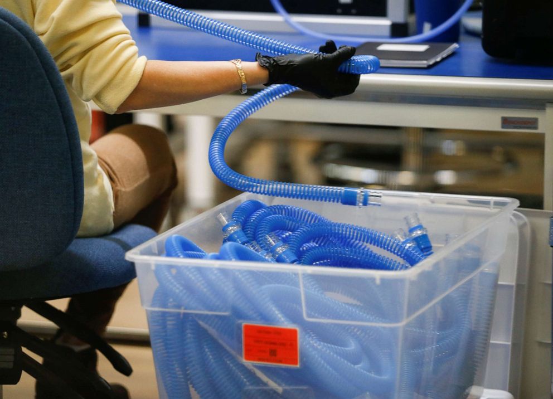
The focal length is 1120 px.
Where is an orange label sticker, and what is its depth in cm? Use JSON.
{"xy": [270, 345], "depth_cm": 175.5}
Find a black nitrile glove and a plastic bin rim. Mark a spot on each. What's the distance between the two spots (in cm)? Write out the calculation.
Black nitrile glove: pixel (313, 71), depth ≈ 195.2 cm
Plastic bin rim: pixel (320, 269), depth ≈ 170.4 cm
Difference across the image ≈ 33.0 cm
Depth difference = 195.2 - 170.4 = 24.8 cm
Total distance = sqrt(difference across the image^2 + depth difference^2) = sqrt(33.0^2 + 24.8^2) = 41.3 cm
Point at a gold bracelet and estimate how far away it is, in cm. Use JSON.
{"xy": [241, 75], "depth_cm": 197.1}
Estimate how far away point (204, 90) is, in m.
1.95
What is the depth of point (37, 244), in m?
1.81
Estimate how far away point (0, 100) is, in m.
1.73
